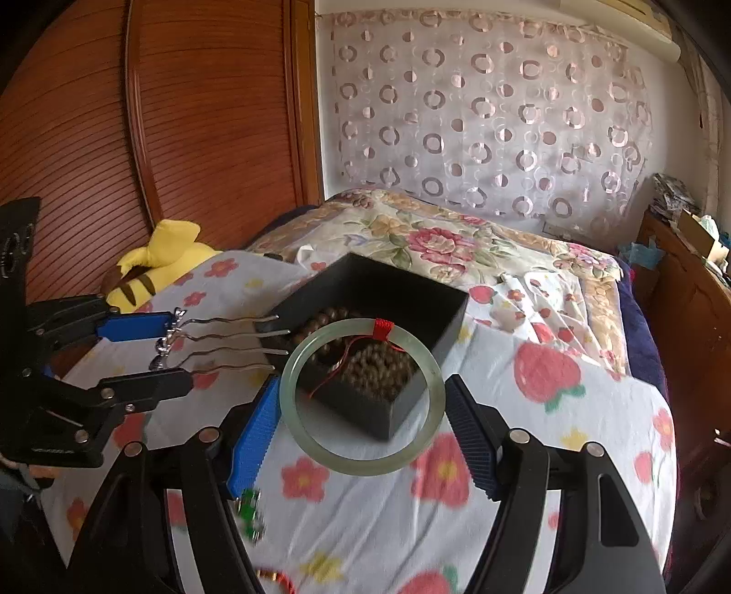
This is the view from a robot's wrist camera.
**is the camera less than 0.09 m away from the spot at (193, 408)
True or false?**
False.

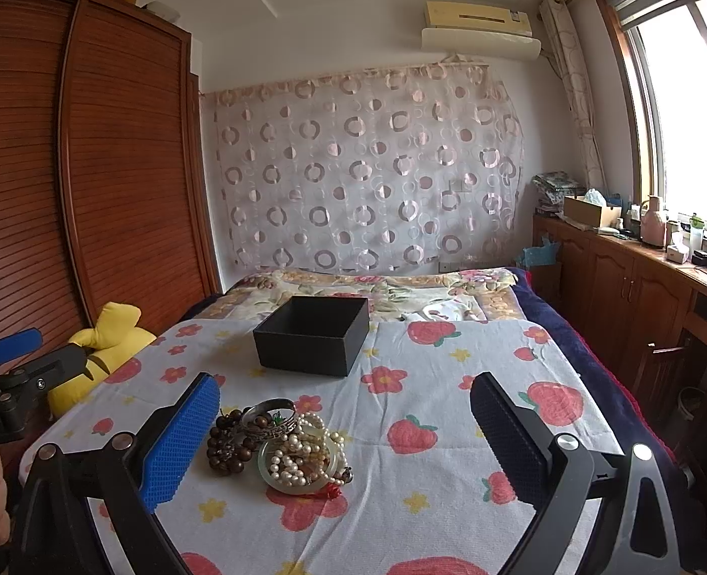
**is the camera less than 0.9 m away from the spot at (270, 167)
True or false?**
False.

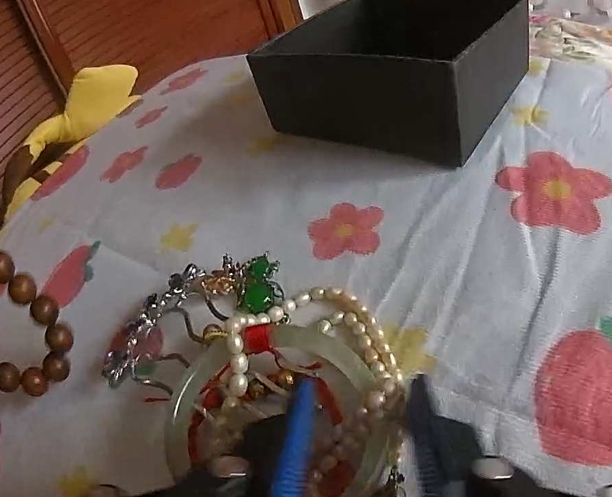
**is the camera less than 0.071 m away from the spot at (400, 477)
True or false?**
False.

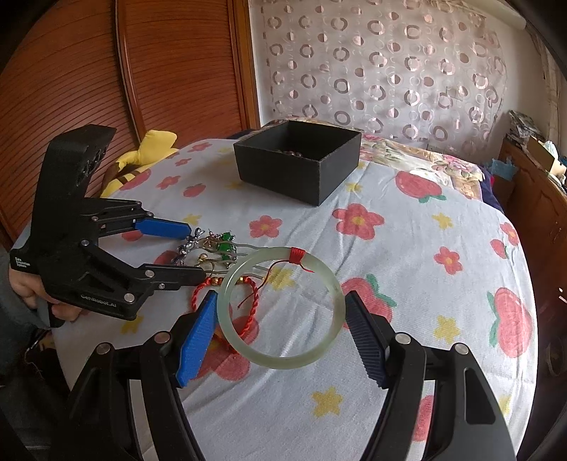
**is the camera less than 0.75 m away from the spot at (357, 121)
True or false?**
False.

